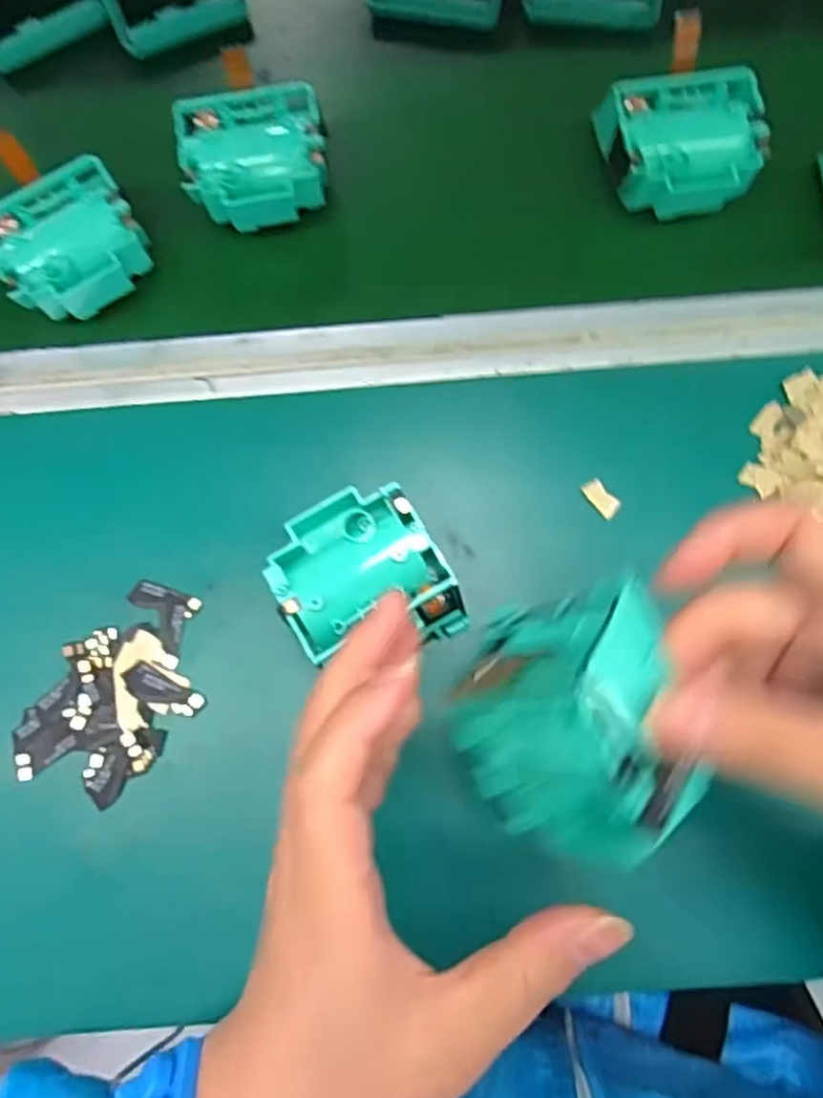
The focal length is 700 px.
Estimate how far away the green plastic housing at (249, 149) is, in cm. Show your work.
Edge pixels: (176, 157), (326, 157)
Actual size ~ 8.0 cm
Size in pixels = 326 - 176 = 150 px
Depth = focal length * actual size / size in pixels = 700 * 8.0 / 150 = 37.3 cm
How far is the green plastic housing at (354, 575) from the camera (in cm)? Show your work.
Edge pixels: (348, 487), (425, 643)
Actual size ~ 8.1 cm
Size in pixels = sqrt((425 - 348)**2 + (643 - 487)**2) = 174 px
Depth = focal length * actual size / size in pixels = 700 * 8.1 / 174 = 32.6 cm
